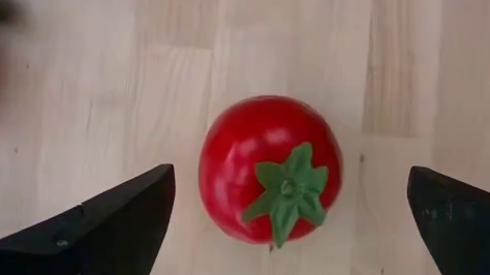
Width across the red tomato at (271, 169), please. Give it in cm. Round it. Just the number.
6
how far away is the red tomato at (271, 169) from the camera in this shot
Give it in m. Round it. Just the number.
0.13
